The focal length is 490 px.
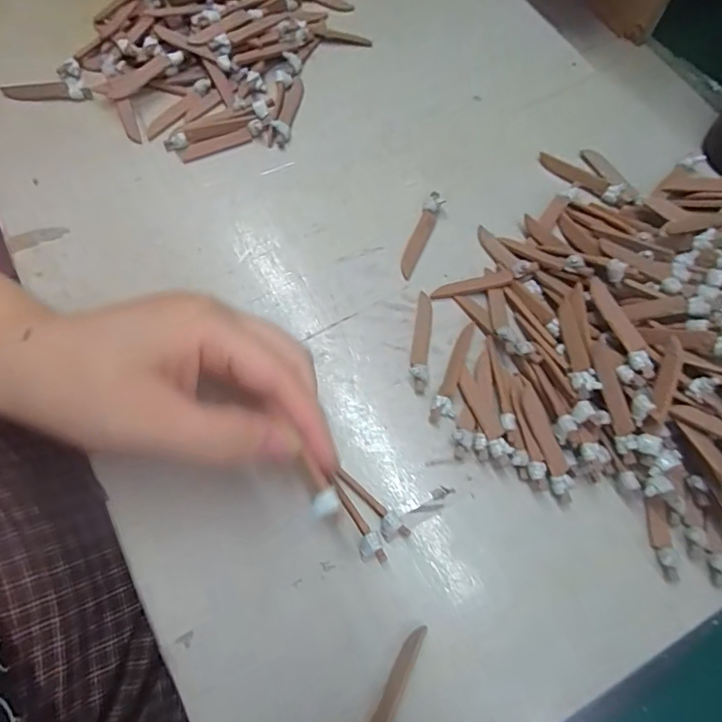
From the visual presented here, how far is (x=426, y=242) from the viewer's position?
0.291m

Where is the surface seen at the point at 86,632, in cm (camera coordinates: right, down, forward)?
(-16.7, 16.5, 29.8)

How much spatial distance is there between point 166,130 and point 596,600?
365 millimetres

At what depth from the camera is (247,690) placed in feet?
0.692

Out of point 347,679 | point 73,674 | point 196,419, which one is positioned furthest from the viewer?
point 73,674

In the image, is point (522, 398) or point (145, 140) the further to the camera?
point (145, 140)

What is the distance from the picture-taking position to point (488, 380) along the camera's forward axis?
0.258 m

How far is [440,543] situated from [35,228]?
0.295 meters

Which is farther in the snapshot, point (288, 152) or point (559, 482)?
point (288, 152)

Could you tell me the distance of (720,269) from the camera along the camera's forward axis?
243 mm

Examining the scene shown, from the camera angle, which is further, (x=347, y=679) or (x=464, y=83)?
(x=464, y=83)

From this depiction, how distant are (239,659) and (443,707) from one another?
0.302 feet

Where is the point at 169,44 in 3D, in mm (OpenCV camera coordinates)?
(-123, -204, 325)

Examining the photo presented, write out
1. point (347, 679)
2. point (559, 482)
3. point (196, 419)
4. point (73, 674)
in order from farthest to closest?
1. point (73, 674)
2. point (559, 482)
3. point (347, 679)
4. point (196, 419)

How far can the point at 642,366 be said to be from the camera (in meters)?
0.226

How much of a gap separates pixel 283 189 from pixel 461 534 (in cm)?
22.6

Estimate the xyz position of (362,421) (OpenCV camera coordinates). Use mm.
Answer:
(1, 32, 254)

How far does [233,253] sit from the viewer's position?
29.1 centimetres

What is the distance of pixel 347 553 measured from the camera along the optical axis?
232mm

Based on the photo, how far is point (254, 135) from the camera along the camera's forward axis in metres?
0.320

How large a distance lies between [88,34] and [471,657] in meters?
0.442

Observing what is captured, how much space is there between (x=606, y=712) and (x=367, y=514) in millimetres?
133

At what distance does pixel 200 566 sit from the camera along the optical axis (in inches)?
9.15
